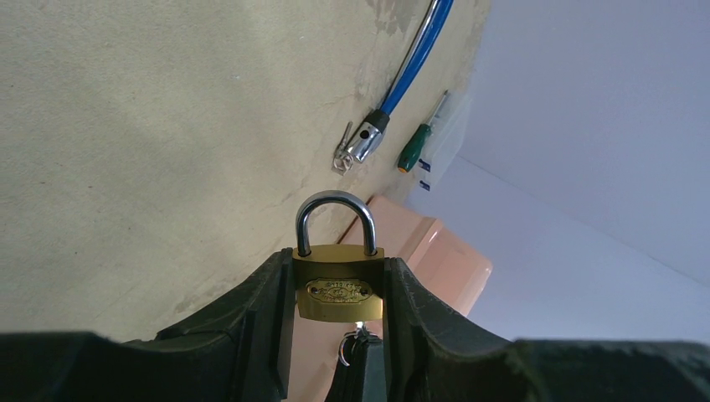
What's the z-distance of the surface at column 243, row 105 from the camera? Looking through the camera, the surface at column 243, row 105 is about 22.9 cm away.
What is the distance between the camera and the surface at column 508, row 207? The surface at column 508, row 207 has a depth from the camera of 86.0 cm.
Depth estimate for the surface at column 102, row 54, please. In this image, the depth of the surface at column 102, row 54 is roughly 14.6 cm.
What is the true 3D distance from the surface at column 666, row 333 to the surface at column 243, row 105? distance from the surface at column 666, row 333 to the surface at column 243, row 105 is roughly 90.8 cm
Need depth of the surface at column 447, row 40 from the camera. The distance between the lens and the surface at column 447, row 40 is 48.8 cm.
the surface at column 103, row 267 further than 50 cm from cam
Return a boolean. false
